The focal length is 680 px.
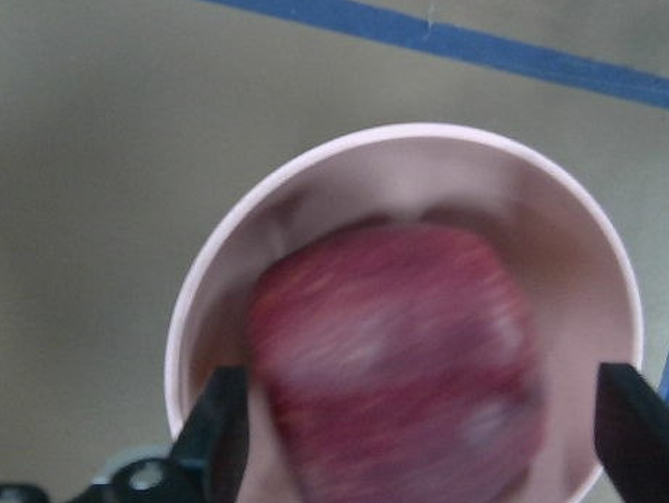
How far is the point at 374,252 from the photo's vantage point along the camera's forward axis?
170 mm

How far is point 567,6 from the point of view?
206mm

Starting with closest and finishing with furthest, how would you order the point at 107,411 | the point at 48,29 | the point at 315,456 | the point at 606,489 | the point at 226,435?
the point at 226,435 < the point at 315,456 < the point at 48,29 < the point at 107,411 < the point at 606,489

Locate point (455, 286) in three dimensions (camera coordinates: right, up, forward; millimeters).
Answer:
(29, -9, 163)

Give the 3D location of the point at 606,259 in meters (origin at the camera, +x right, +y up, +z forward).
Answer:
(0.072, -0.002, 0.175)

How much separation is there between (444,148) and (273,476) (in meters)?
0.095

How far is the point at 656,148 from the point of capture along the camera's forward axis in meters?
0.220

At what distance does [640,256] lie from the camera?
0.228m

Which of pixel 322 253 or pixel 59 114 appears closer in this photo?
pixel 322 253

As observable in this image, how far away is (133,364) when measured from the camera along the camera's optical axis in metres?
0.213

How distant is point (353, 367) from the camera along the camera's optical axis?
0.158 meters

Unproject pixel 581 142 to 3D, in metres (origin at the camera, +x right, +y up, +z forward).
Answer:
(0.081, 0.036, 0.216)

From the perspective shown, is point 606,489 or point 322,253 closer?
point 322,253

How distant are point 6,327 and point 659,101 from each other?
0.217m

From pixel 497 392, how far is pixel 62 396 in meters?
0.133

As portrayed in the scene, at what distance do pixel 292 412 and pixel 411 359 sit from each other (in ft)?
0.099

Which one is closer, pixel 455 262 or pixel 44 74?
pixel 455 262

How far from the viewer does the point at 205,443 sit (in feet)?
0.385

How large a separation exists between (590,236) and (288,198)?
0.080 m

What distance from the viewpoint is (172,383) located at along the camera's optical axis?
15.7 centimetres

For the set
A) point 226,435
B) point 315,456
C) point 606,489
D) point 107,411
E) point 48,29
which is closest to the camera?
point 226,435

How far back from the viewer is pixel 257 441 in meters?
0.173

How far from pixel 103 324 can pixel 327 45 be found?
0.108 metres
